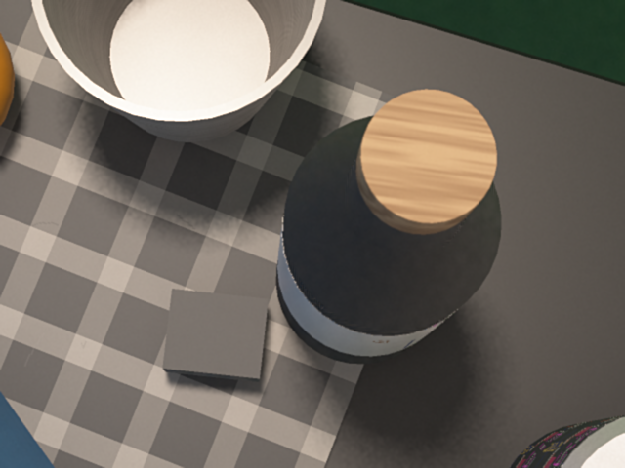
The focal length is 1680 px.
Euclidean the block located at (215, 335)–the bottle located at (389, 227):
19.4 centimeters
Euclidean the spot at pixel (479, 275)–the spot at pixel (124, 368):
17.9 centimeters
Euclidean the spot at pixel (230, 41)–the spot at pixel (87, 158):
6.6 centimeters
Euclidean the spot at pixel (322, 335)–the spot at pixel (186, 136):
9.1 centimeters
distance to the block located at (215, 335) minus distance to the bottle located at (389, 227):
18.3 centimeters
further back: the spot at pixel (230, 41) or the spot at pixel (282, 269):
the spot at pixel (230, 41)
closer to camera (the spot at pixel (479, 275) vs the spot at pixel (87, 158)):
the spot at pixel (479, 275)
